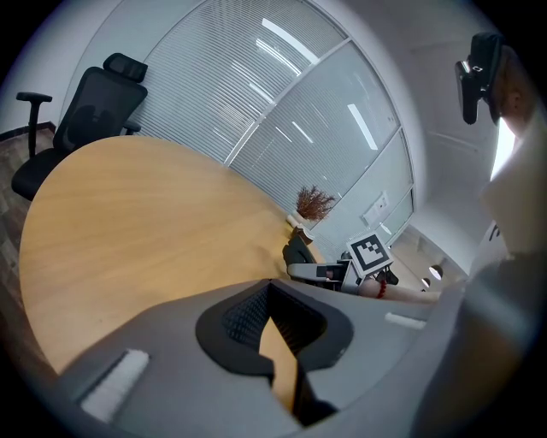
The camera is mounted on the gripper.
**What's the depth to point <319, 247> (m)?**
Around 1.601 meters.

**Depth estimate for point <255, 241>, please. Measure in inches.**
Estimated at 13.2 inches.

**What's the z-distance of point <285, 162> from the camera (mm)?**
Around 972 millimeters.

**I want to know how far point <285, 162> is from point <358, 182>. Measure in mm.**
About 867 millimeters.

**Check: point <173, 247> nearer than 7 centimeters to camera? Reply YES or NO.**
NO

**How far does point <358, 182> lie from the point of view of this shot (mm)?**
Maybe 1220 millimeters.

